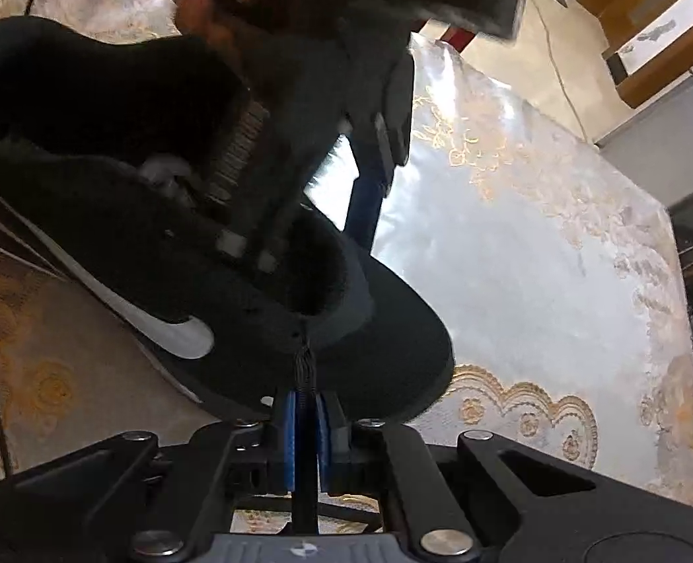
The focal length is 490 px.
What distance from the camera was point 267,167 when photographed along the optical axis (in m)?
0.169

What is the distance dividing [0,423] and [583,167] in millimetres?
565

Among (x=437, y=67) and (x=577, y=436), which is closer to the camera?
(x=577, y=436)

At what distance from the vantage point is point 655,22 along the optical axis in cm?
243.3

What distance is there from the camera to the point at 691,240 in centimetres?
127.7

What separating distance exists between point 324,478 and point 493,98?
455mm

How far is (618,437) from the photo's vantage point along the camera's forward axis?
378 millimetres

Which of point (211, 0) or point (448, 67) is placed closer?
point (211, 0)

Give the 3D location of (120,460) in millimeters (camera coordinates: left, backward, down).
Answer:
(39, -76, 31)

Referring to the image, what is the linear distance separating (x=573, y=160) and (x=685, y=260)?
129.3 cm

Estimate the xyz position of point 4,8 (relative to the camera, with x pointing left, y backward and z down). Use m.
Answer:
(0.238, -0.250, -0.196)

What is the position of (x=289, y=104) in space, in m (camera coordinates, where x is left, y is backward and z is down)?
(0.019, -0.162, -0.061)

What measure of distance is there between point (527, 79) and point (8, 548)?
2.432m

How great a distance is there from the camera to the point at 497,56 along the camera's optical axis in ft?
6.704

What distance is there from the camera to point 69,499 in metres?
0.060

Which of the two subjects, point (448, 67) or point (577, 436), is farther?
point (448, 67)

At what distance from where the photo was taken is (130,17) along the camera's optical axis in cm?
29.6

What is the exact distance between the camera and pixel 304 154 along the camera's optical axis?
0.558ft

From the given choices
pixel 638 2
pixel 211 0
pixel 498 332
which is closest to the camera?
pixel 211 0

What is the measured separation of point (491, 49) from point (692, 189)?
1091 millimetres

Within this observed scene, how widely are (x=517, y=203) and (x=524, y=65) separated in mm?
2116

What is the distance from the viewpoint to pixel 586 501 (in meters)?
0.063

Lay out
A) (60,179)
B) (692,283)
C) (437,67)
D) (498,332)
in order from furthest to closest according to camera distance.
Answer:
(692,283) → (437,67) → (498,332) → (60,179)
